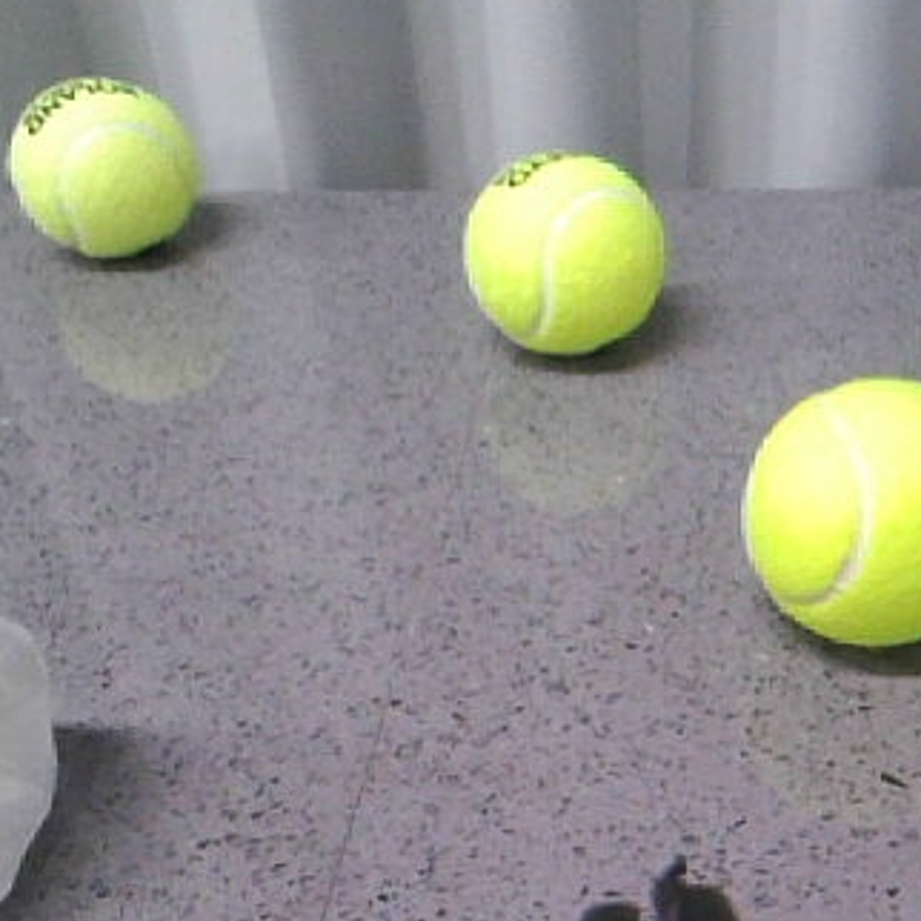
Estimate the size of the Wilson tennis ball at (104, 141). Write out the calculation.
Physical size ≈ 6.5 cm
Opposite edges: (104, 78), (104, 255)
Size in pixels = 255 − 78 = 177 px
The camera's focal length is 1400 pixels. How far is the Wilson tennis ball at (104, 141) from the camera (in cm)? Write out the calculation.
Depth = focal length × physical size ÷ size in pixels = 1400 × 6.5 ÷ 177 = 51.4 cm
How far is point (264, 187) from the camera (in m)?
0.63
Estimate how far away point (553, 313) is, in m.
0.46
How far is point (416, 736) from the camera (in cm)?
34.1
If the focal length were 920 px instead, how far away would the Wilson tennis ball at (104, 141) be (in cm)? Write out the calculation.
Depth = focal length × physical size ÷ size in pixels = 920 × 6.5 ÷ 177 = 33.8 cm
